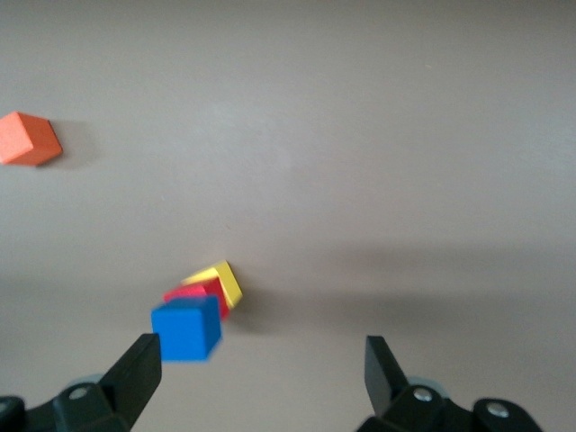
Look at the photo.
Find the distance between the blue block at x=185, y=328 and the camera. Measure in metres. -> 0.314 metres.
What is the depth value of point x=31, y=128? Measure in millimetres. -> I'd say 435 millimetres.
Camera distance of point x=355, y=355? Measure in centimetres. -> I'd estimate 45.1 centimetres.
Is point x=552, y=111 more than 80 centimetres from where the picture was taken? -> No.
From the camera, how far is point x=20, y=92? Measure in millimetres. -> Estimated at 470 millimetres.
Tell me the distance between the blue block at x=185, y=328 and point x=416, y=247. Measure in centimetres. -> The distance is about 28.5 centimetres.
